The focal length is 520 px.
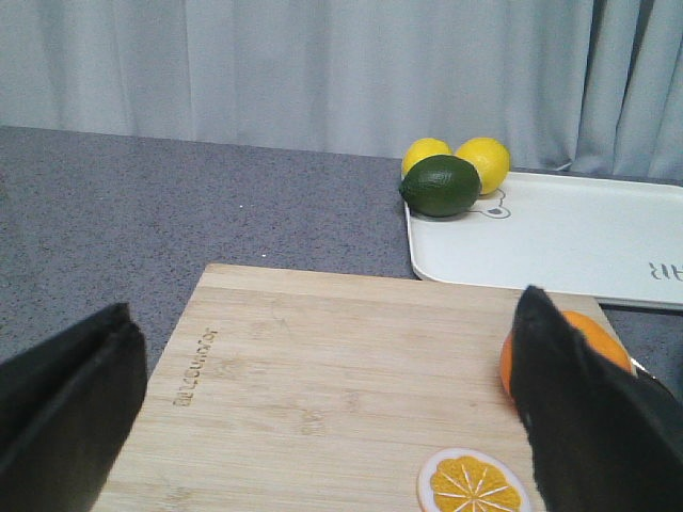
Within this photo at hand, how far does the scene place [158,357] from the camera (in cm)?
37.1

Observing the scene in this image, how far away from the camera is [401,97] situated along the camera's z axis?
0.704 meters

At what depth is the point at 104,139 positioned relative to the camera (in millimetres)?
729

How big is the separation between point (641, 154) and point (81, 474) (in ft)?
2.628

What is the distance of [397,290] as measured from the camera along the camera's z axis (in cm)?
43.3

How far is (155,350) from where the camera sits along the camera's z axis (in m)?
0.378

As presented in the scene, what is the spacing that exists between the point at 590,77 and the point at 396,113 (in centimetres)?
24.9

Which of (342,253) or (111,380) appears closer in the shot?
(111,380)

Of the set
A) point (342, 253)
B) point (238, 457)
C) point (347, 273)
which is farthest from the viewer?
point (342, 253)

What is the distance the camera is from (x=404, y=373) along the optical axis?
353 mm

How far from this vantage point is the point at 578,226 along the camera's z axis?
587 millimetres

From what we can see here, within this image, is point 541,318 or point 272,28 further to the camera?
point 272,28

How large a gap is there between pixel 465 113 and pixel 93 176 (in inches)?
18.84

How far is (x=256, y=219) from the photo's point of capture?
559 millimetres

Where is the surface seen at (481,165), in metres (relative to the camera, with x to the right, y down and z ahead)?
(0.161, -0.077, 0.605)

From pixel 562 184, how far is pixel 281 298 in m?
0.440

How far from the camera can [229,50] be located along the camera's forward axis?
2.213 feet

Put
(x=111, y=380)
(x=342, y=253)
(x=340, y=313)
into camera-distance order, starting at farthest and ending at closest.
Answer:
(x=342, y=253)
(x=340, y=313)
(x=111, y=380)

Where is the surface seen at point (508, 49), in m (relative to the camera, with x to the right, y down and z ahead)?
(0.210, -0.231, 0.666)

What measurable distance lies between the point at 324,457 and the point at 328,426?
21 mm

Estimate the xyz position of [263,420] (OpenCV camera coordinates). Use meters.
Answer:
(-0.047, 0.112, 0.311)

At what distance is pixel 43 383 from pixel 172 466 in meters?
0.242
